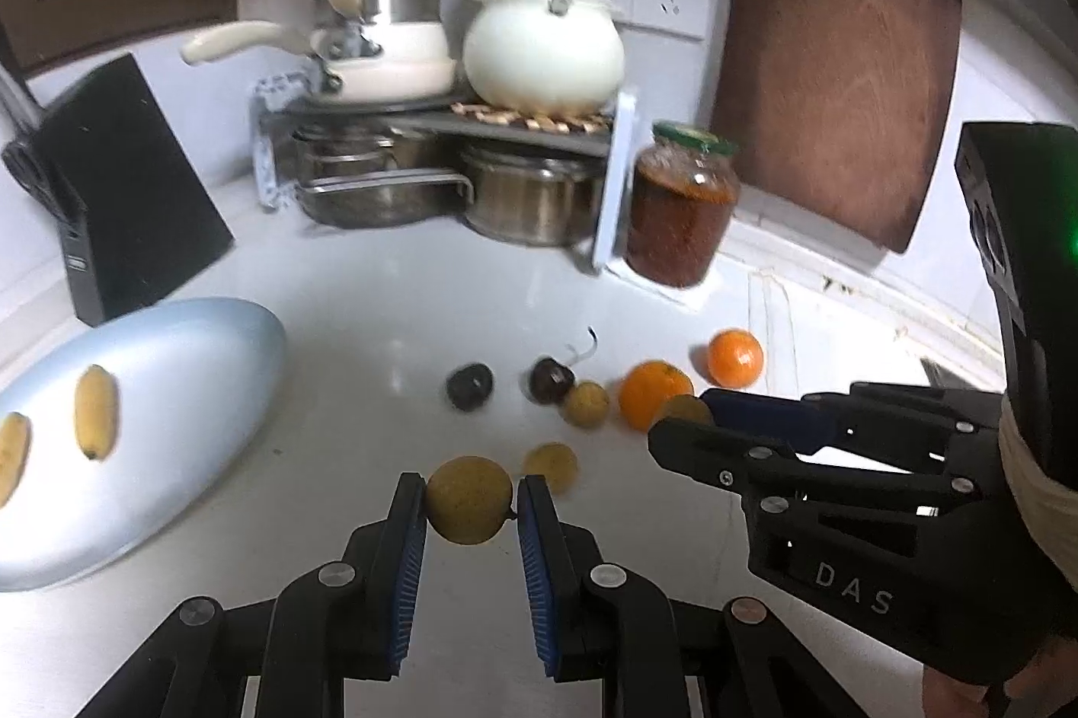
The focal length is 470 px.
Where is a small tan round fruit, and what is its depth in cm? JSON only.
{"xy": [470, 489], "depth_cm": 11.1}
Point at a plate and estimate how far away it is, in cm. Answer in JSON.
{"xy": [199, 369], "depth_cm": 29.6}
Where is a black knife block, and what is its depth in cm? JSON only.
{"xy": [140, 224], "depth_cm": 31.8}
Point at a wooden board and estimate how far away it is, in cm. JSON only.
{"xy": [809, 39], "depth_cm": 28.6}
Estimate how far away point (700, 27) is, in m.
0.357
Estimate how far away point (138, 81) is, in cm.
25.3
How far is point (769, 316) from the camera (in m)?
0.394
